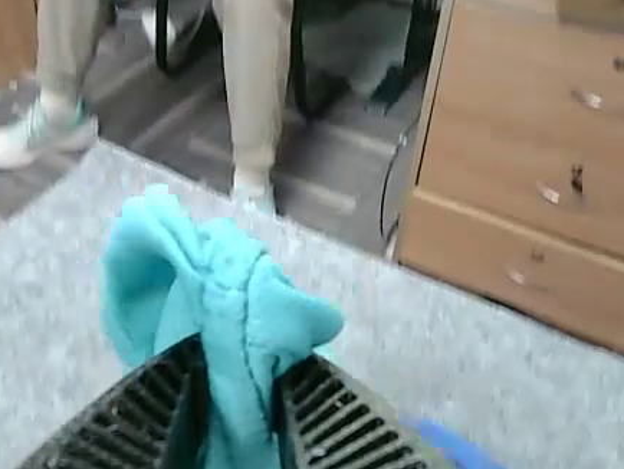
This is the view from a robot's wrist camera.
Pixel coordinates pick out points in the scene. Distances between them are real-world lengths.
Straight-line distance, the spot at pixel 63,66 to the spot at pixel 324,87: 58 cm.
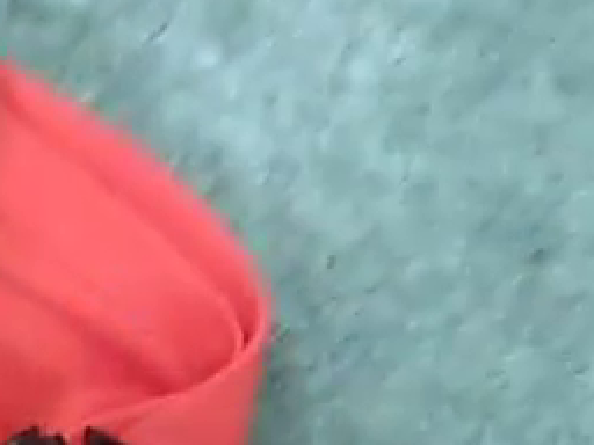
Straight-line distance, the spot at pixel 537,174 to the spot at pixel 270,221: 4 cm.
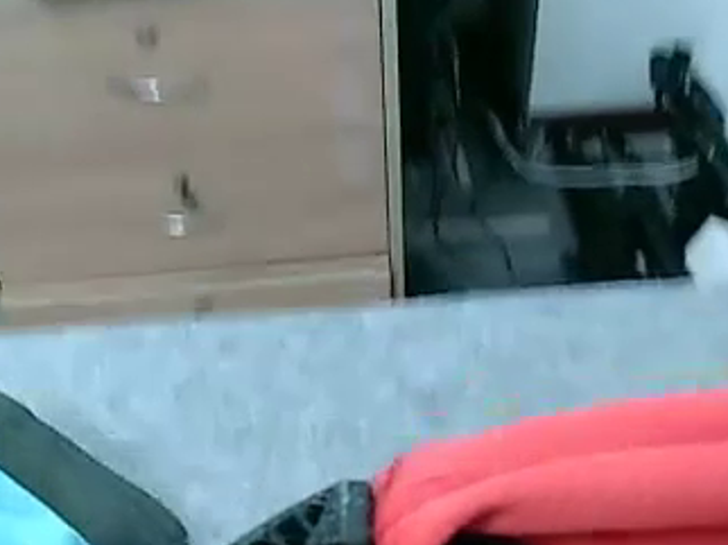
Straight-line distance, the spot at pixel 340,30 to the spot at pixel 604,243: 50 cm.
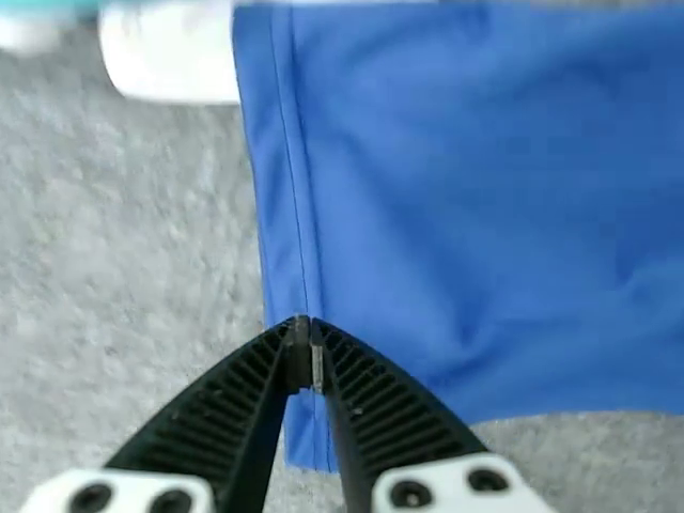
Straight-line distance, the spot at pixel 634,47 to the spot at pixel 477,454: 14 cm.
